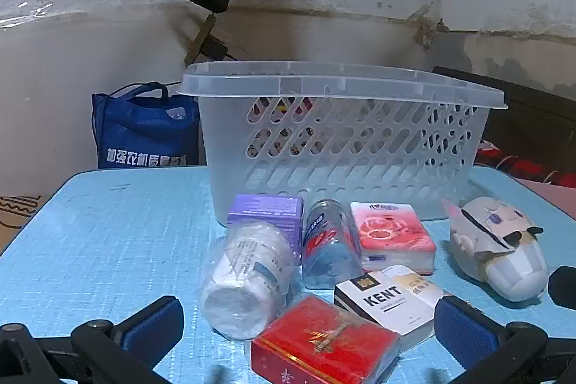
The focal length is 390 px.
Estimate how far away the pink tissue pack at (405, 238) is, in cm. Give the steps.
Physical span ~ 5.5 cm
Edges: (358, 235), (433, 241)
Span in pixels = sqrt((433 - 358)**2 + (241 - 235)**2) = 75 px
Distance from the camera = focal length * physical span / span in pixels = 390 * 5.5 / 75 = 28.6 cm
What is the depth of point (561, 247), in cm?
32.2
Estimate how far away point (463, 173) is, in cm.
35.1
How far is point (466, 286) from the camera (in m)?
0.263
